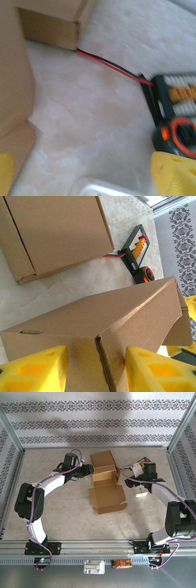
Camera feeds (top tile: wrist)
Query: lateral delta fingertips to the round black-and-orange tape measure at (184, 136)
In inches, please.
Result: Best guess: 4.5 in right.
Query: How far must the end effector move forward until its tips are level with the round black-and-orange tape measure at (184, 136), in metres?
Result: 0.074 m.
